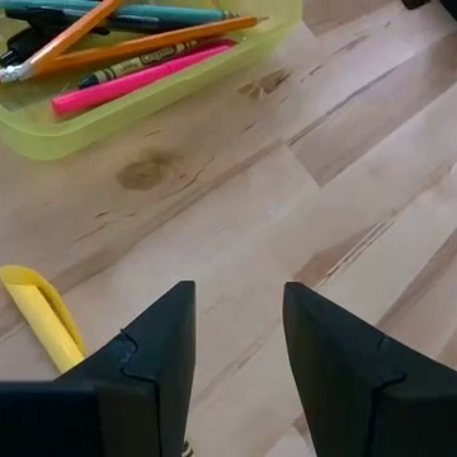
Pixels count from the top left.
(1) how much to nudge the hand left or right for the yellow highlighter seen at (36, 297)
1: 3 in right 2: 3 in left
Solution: 2
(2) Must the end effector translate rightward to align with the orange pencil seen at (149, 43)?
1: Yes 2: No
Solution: 2
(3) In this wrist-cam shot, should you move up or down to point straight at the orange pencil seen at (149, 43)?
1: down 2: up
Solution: 2
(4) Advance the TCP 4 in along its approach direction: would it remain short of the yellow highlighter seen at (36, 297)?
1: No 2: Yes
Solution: 1
